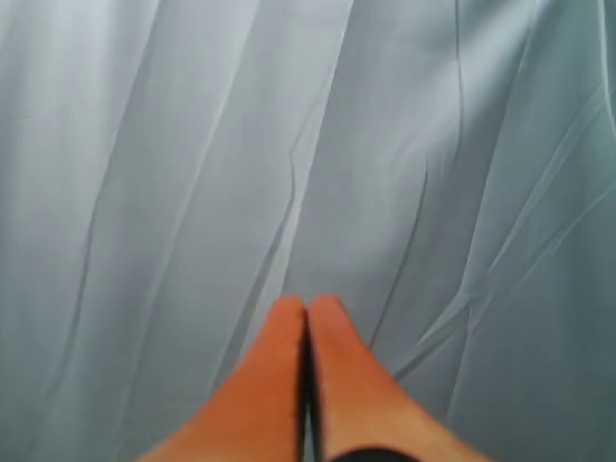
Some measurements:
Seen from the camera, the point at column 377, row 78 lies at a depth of 71.6 cm.
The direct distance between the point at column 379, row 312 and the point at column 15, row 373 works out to 44.9 cm.
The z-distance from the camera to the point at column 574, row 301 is 79.4 cm.
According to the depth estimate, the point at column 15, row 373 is 66.2 cm from the camera.
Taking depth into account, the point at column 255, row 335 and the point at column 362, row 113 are 31.6 cm apart.
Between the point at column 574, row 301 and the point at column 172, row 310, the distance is 55.0 cm.
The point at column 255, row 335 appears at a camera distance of 70.3 cm.
